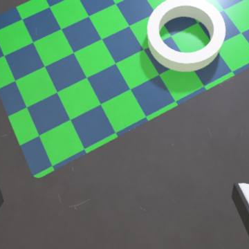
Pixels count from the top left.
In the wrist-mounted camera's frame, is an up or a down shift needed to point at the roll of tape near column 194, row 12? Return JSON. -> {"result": "up"}
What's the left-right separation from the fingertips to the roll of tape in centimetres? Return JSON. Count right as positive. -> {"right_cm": 8.6}
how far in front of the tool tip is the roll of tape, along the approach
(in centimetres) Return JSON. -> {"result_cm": 33.3}
